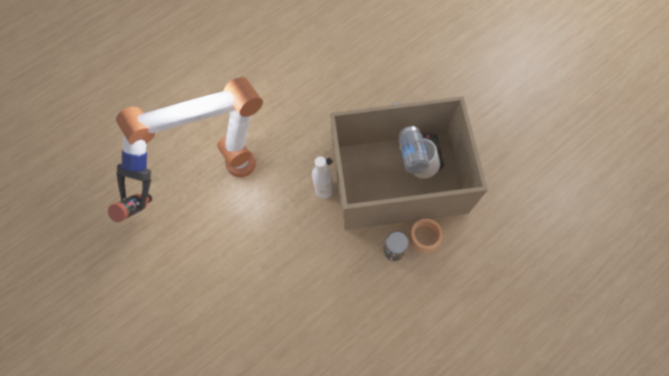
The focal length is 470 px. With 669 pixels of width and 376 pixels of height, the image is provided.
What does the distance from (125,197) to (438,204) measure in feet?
2.98

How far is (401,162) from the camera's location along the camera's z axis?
1547 mm

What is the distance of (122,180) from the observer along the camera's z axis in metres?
1.35

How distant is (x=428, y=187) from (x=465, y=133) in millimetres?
228

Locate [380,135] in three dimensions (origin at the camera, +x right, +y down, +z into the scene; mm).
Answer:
(153, -172, 1532)

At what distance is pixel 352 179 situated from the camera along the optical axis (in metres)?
1.53

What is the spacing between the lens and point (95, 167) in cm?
157.8

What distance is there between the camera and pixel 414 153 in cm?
131.2

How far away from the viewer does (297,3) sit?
179.3 centimetres

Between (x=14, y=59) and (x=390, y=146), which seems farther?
(x=14, y=59)

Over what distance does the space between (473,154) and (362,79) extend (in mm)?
538

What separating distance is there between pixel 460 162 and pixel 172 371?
105.7 centimetres

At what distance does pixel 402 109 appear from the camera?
138.5 cm

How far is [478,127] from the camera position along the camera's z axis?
1.59 metres

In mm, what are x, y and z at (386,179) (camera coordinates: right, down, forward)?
(173, -28, 1527)

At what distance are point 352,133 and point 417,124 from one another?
0.690ft

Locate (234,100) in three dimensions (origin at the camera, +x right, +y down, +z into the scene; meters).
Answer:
(-0.262, -0.231, 1.234)

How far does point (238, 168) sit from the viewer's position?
4.989ft

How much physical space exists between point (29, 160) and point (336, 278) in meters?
1.12

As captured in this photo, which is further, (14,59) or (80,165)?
(14,59)
